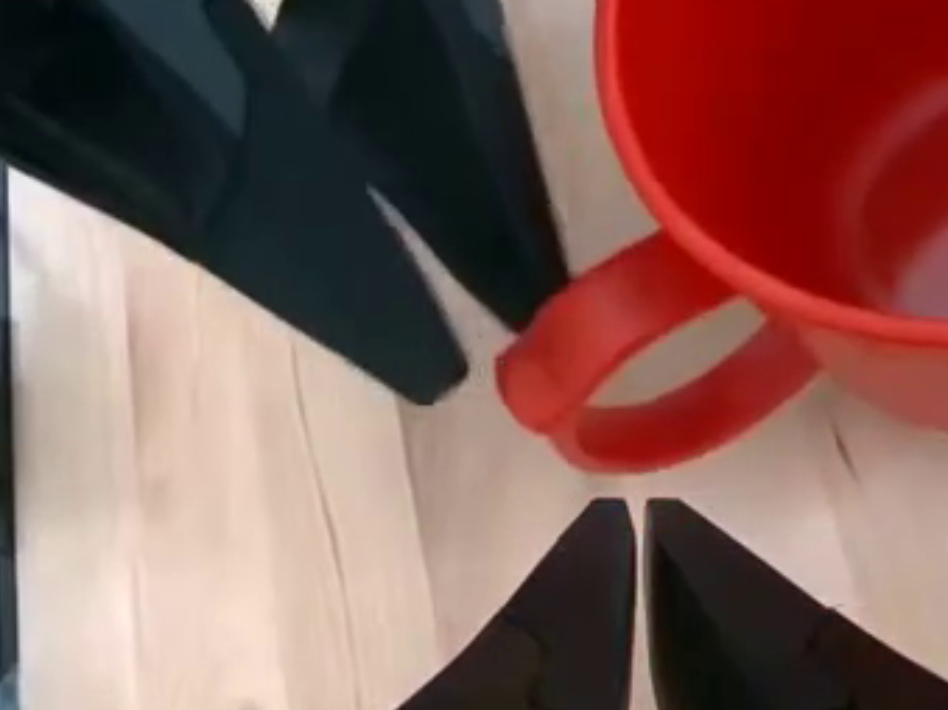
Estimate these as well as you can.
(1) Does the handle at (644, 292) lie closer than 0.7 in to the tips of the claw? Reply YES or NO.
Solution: NO
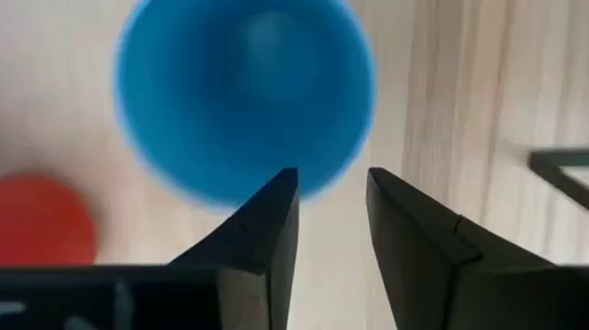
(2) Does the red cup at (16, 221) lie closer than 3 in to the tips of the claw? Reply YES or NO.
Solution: NO
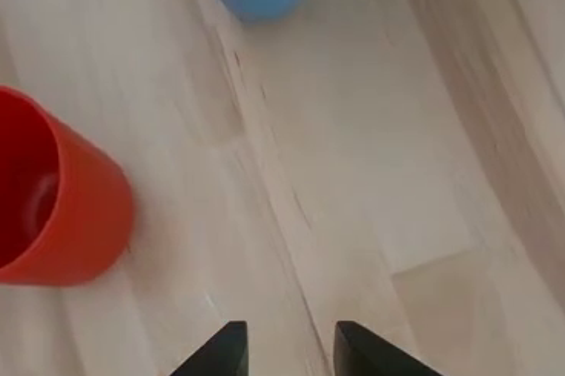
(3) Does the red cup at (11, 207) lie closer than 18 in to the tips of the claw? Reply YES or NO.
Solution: YES
